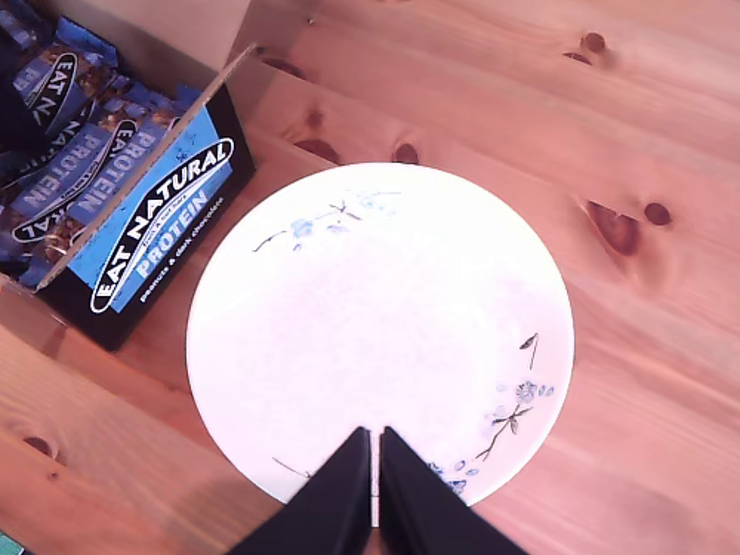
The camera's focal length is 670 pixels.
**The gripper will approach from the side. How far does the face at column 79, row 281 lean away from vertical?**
2°.

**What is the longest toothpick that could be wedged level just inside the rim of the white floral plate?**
17.8 centimetres.

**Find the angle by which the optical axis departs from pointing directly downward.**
25°.

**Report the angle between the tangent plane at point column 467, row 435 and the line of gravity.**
73°.

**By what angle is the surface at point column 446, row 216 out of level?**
48°.

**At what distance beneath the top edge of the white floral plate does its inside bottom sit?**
2.9 centimetres.

